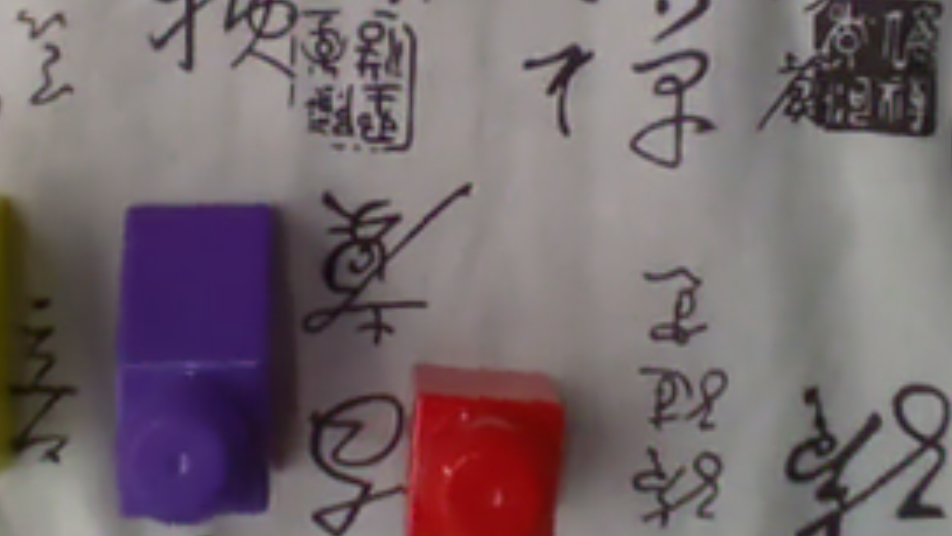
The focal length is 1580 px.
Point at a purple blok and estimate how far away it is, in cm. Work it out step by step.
Position in the image: (194, 425)
Edge pixels: (120, 366), (271, 366)
Size in pixels = 271 - 120 = 151 px
Real size ≈ 3.0 cm
Distance from the camera = focal length * real size / size in pixels = 1580 * 3.0 / 151 = 31.4 cm
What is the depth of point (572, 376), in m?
0.356
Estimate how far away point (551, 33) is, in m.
0.354
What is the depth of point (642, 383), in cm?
35.5
